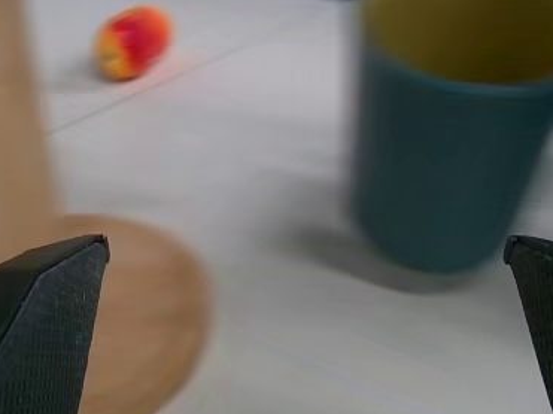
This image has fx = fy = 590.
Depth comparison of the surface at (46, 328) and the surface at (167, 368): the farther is the surface at (167, 368).
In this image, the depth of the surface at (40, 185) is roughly 0.187 m.
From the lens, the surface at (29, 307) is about 0.069 m away.
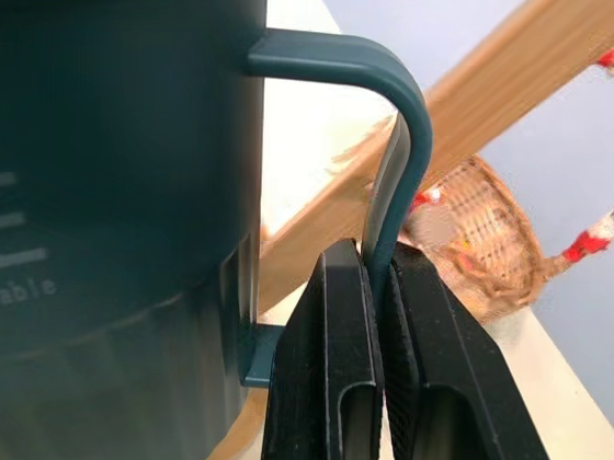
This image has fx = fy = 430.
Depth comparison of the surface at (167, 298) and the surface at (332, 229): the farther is the surface at (332, 229).
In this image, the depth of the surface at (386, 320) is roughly 0.075 m.
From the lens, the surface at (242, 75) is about 0.066 m away.
